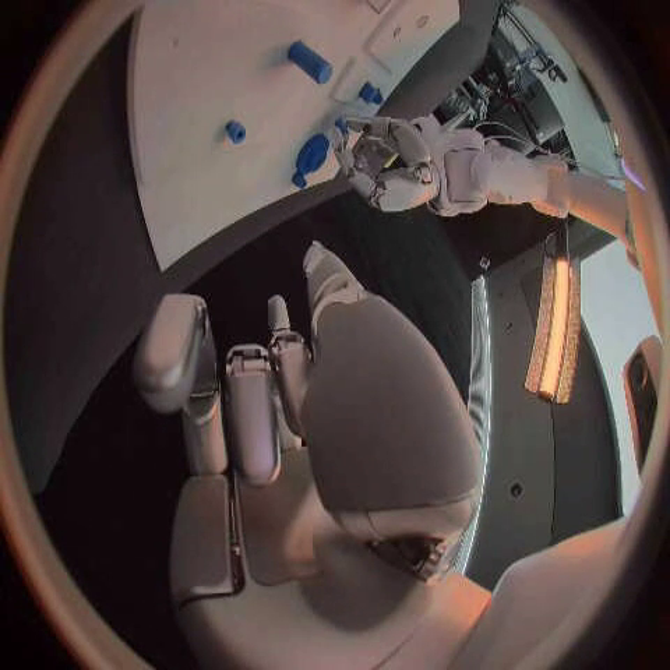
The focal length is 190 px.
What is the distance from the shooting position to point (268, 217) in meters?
0.324

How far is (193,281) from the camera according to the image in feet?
0.851

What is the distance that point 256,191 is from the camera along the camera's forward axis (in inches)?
8.72

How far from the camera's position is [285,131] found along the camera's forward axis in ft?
0.541

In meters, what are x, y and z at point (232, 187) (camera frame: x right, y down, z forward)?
(-0.113, -0.137, 0.175)

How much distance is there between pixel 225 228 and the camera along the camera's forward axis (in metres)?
0.237

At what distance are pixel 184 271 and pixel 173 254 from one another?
0.066 metres

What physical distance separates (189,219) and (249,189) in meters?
0.086

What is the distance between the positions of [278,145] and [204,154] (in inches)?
4.01

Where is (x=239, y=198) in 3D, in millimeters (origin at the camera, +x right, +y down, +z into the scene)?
(-117, -141, 203)

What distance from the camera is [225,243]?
0.882 feet

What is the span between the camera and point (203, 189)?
0.139 meters

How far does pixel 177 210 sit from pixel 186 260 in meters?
0.101

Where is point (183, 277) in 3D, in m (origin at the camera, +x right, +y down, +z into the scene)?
(-0.223, -0.070, 0.230)

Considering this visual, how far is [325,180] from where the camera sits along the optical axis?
1.295 ft

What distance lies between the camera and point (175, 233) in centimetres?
14.8
